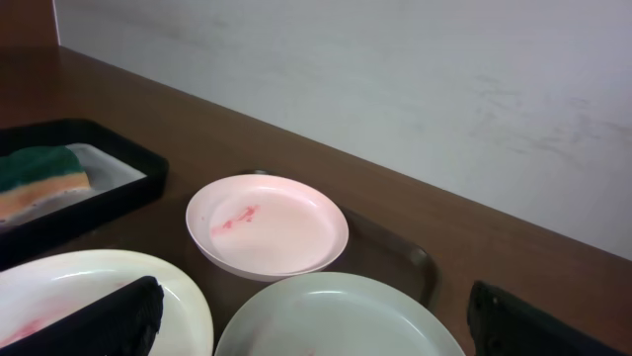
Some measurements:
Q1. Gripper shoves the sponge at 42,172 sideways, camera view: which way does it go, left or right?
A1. Left.

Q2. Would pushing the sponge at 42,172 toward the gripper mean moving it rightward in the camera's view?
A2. Yes.

